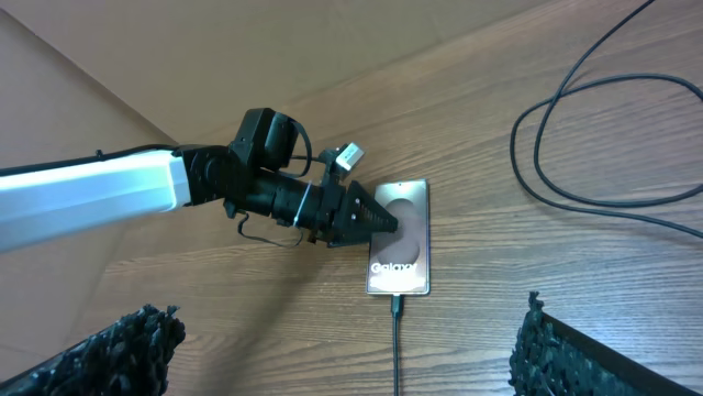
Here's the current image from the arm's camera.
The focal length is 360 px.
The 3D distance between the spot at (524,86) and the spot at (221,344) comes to 23.7 inches.
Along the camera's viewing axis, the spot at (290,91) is 32.8 inches out.
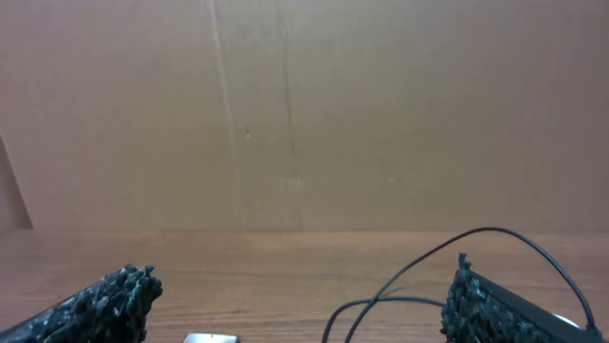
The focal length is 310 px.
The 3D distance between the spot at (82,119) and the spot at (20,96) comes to 7.4 inches.
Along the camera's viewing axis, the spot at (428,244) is 22.8 inches out.
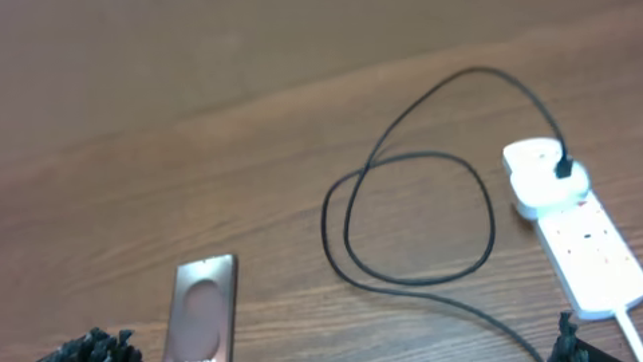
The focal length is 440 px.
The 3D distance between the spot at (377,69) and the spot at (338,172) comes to 8.4 inches.
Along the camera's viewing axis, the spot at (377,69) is 27.4 inches out.
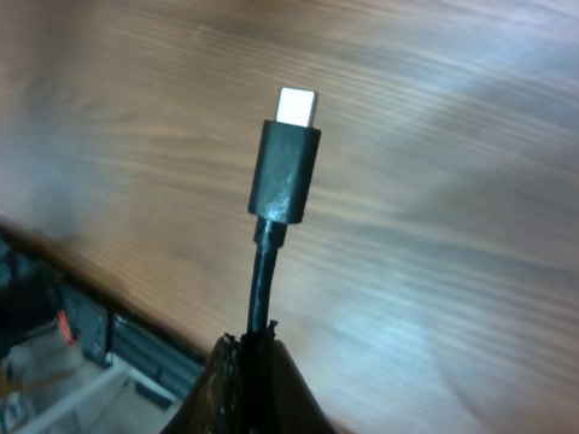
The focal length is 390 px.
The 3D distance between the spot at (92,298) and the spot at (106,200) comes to 4.3 inches.
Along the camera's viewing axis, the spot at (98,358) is 16.8 inches out.
